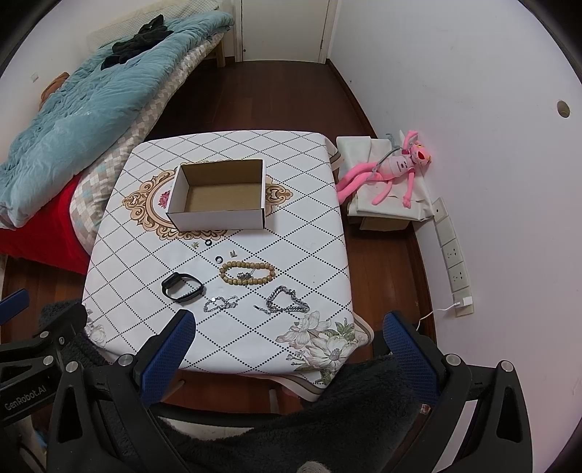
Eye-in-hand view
**Question:** Out of pixel (258, 132) and pixel (254, 337), which is closer in?
**Answer:** pixel (254, 337)

**Question:** Work out how far pixel (346, 232) is from the camera's viewpoint.
**Answer:** 960 mm

**Question:** From the camera's point of view, is pixel (268, 118) or pixel (226, 78) farther away?
**Answer:** pixel (226, 78)

**Question:** From this vantage point, how far off is pixel (180, 199)?
**Answer:** 414 mm

**Question:** Guess how far pixel (136, 201) is from the lens.
**Answer:** 441 mm

